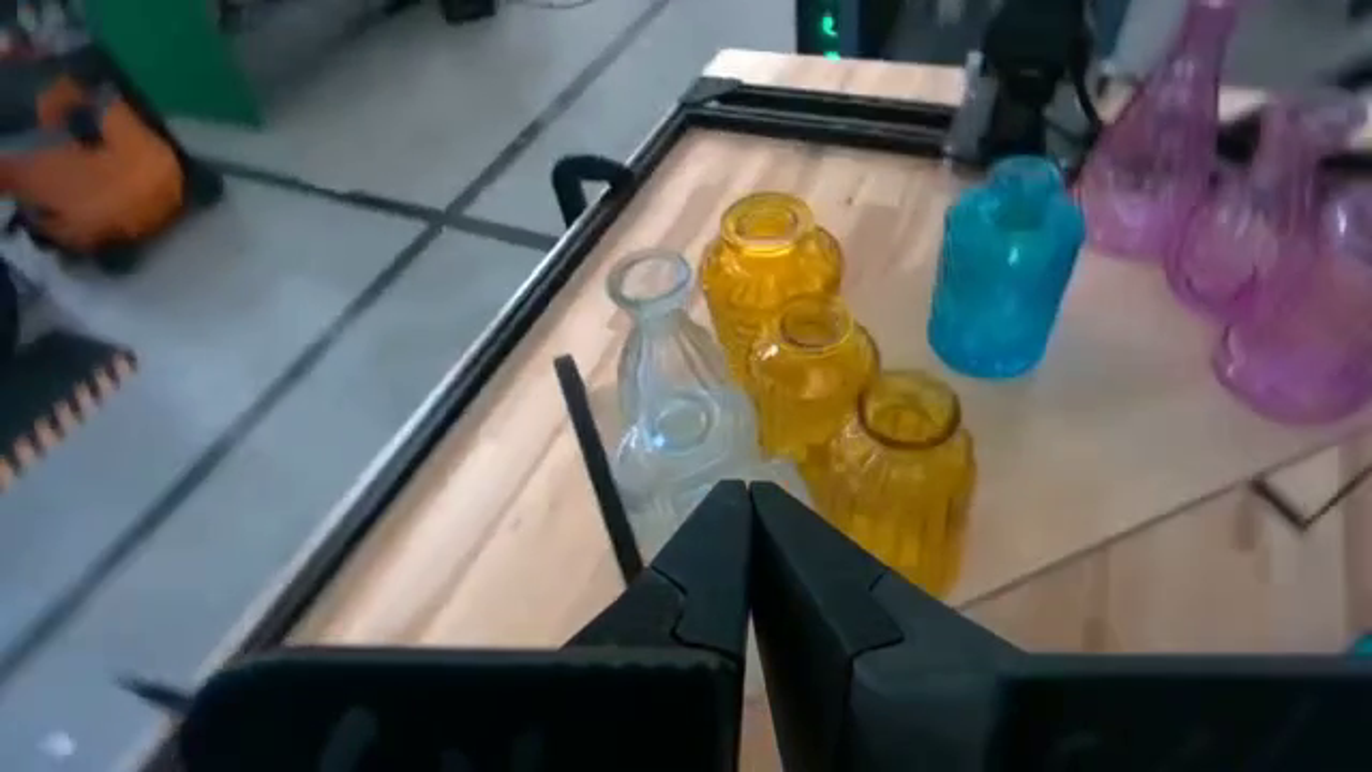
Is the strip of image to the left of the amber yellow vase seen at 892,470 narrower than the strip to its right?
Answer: no
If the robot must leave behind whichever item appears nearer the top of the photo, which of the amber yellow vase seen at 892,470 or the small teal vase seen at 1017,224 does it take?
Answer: the amber yellow vase
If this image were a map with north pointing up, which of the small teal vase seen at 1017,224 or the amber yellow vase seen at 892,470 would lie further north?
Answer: the small teal vase
